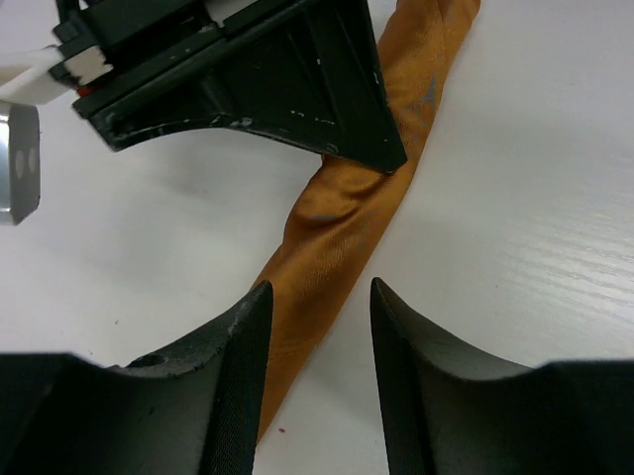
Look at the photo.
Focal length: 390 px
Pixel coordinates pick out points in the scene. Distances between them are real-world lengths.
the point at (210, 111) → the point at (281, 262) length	8 cm.
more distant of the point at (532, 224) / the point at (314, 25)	The point at (532, 224).
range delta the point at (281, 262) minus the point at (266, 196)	-5 cm.
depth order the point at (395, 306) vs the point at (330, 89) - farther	The point at (330, 89).
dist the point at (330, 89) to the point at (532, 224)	11 cm.
